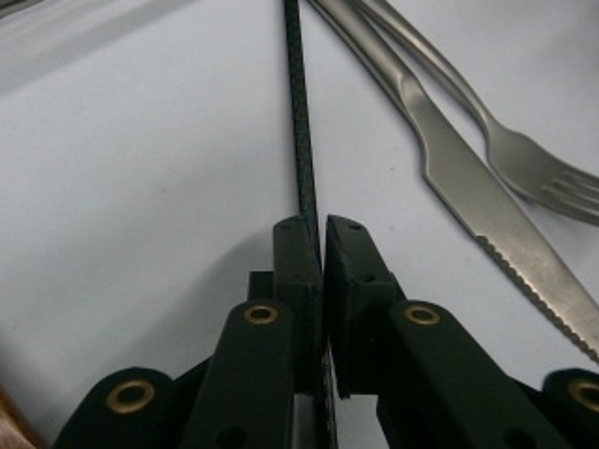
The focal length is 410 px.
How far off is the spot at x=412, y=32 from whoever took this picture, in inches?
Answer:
roughly 6.2 inches
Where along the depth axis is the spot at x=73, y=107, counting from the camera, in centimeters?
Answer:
roughly 12.6 centimeters
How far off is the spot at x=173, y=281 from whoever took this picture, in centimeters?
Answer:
roughly 10.9 centimeters
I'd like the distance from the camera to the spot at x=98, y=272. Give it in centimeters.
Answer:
roughly 10.7 centimeters
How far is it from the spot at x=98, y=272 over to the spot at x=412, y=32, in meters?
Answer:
roughly 0.140 meters
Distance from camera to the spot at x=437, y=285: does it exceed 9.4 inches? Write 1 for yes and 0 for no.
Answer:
0
